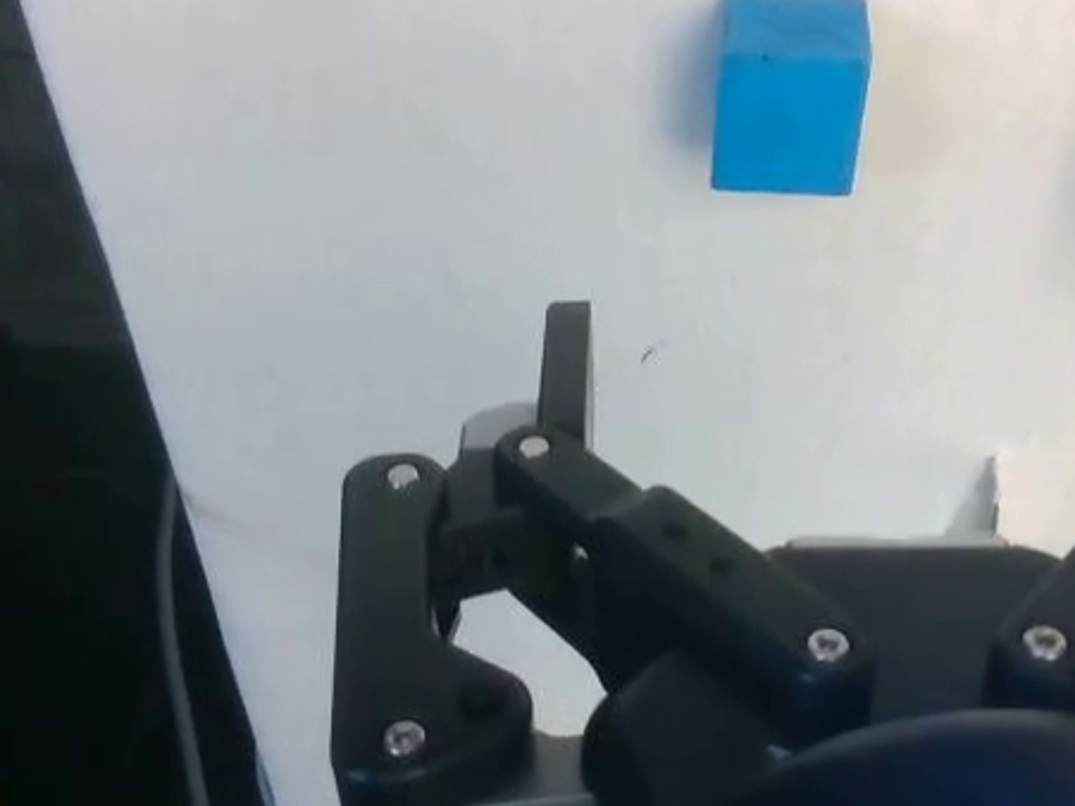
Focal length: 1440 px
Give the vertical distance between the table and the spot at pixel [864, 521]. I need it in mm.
0 mm.
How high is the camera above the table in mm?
501 mm.
